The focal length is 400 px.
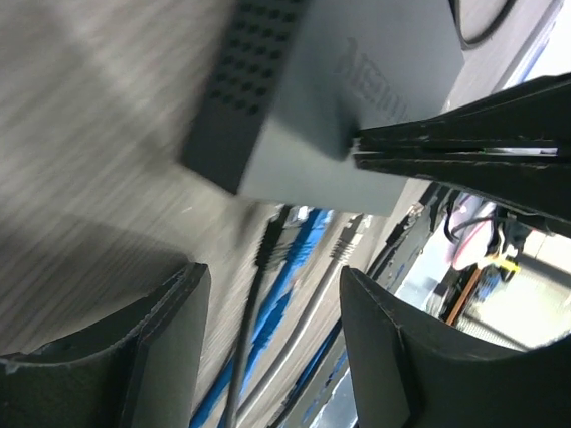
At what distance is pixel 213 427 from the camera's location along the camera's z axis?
232 millimetres

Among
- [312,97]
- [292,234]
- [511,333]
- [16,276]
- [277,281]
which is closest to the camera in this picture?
[16,276]

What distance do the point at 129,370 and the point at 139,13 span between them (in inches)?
3.09

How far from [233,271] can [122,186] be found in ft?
0.255

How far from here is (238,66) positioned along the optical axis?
112 millimetres

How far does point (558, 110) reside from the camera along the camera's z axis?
106 millimetres

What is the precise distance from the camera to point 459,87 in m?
0.346

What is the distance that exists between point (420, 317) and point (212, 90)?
84 millimetres

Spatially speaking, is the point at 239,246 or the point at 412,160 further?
the point at 239,246

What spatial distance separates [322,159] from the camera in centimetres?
14.0

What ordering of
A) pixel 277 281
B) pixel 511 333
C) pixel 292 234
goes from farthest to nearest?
pixel 511 333
pixel 277 281
pixel 292 234

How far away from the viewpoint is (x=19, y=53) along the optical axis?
0.076 m

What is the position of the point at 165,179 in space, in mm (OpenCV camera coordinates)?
(-37, -11, 120)

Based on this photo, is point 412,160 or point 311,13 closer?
point 311,13

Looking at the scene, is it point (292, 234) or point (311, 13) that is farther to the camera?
point (292, 234)

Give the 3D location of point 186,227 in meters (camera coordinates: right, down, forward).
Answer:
(-0.034, 0.005, 0.137)

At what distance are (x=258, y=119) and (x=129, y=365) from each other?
68 mm

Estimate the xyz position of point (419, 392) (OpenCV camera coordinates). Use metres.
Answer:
(0.023, 0.031, 0.067)

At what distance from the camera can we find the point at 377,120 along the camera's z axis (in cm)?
16.4

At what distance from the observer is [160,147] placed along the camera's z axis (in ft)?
0.372

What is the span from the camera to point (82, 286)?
0.367 ft

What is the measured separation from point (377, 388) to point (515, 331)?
150.90 inches
